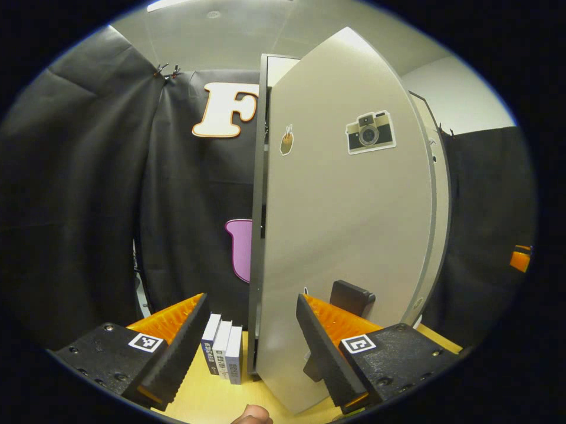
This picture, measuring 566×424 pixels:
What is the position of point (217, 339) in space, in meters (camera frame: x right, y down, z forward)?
(-0.164, 0.401, 0.382)

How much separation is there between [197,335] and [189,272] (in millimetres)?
641

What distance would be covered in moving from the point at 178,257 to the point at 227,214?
274 millimetres

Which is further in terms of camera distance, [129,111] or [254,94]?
[254,94]

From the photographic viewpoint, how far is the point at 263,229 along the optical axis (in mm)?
315

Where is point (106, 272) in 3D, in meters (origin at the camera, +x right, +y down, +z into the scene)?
(-0.489, 0.200, 0.327)

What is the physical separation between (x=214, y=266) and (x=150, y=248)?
10.16 inches

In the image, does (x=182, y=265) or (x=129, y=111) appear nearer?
(x=129, y=111)

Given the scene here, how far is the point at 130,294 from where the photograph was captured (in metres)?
0.425

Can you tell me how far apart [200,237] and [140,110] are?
590 mm

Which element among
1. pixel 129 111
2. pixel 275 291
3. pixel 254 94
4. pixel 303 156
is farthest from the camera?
pixel 254 94

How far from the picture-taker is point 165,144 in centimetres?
55.4

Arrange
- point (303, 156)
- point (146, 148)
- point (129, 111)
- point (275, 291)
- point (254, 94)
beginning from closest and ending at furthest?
point (303, 156) < point (275, 291) < point (129, 111) < point (146, 148) < point (254, 94)

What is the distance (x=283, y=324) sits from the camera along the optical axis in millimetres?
246

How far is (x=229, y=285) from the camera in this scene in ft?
2.201

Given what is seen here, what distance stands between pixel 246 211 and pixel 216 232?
0.144m

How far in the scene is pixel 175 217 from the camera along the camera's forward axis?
597 millimetres

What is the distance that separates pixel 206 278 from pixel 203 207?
319 mm

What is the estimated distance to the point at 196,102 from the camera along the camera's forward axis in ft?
1.849

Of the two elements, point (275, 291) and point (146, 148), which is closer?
point (275, 291)

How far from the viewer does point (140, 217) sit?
517 millimetres

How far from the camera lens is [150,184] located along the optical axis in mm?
530

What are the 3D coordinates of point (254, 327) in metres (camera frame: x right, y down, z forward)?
(-0.049, 0.276, 0.325)
